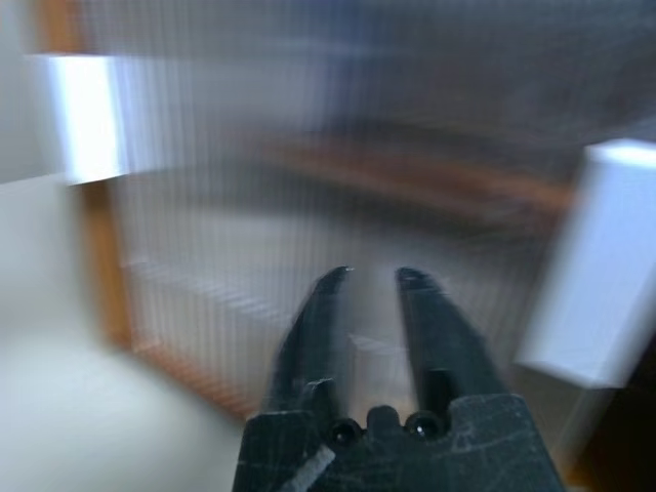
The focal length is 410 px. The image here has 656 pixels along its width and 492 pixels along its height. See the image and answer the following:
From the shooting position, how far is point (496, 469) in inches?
2.28

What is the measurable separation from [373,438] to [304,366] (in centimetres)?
2.0

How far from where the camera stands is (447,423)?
0.215 ft

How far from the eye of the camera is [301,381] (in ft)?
0.24

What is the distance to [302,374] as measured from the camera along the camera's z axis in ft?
0.25

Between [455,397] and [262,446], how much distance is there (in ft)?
0.11

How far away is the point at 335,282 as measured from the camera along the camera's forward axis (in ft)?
0.41

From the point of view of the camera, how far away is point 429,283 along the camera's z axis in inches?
4.65

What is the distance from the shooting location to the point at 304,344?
0.273 feet

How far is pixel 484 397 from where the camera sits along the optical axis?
0.07 meters

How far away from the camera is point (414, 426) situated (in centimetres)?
6.9

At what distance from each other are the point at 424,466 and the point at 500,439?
0.041ft

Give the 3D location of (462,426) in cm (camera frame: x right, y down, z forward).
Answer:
(2.1, 2.9, 6.3)

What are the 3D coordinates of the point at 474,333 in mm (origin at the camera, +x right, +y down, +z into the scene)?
(33, 20, 91)

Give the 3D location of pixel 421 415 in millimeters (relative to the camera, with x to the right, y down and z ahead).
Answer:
(16, 28, 66)
